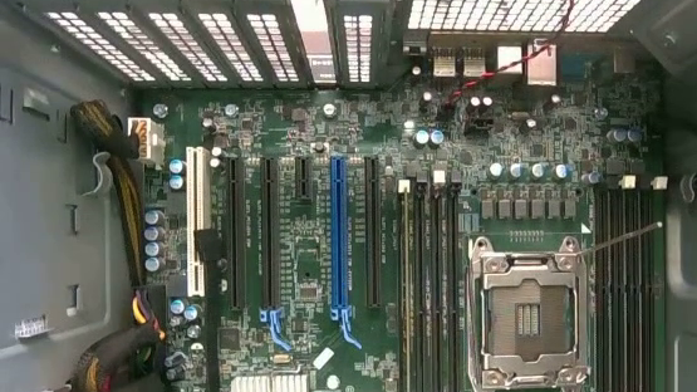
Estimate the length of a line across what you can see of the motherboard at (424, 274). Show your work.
Physical size: about 30.6 cm
Opposite edges: (167, 291), (662, 259)
Size in the image = sqrt((662 - 167)^2 + (291 - 259)^2) = 496 px
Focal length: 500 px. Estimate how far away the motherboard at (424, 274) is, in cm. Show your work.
Depth = focal length * physical size / size in the image = 500 * 30.6 / 496 = 30.8 cm
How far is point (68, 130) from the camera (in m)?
0.231
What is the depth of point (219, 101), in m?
0.295
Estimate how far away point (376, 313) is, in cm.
30.1
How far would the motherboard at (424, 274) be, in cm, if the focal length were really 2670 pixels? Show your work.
Depth = focal length * physical size / size in the image = 2670 * 30.6 / 496 = 164.7 cm
